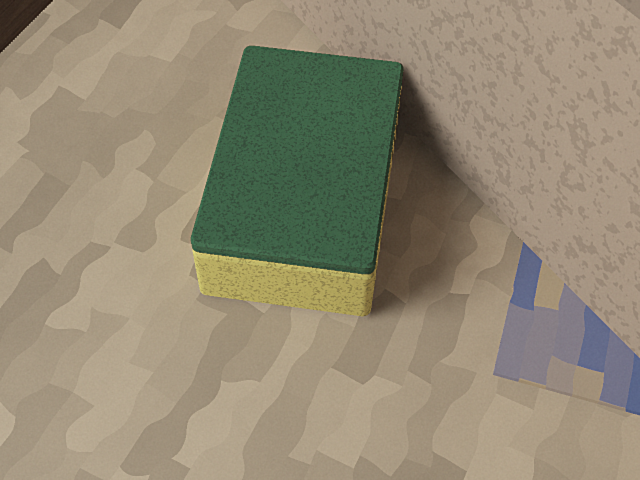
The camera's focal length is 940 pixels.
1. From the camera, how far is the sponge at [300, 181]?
approx. 0.33 m
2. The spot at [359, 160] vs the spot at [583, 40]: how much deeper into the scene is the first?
approx. 0.06 m
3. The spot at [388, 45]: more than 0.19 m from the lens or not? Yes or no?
yes
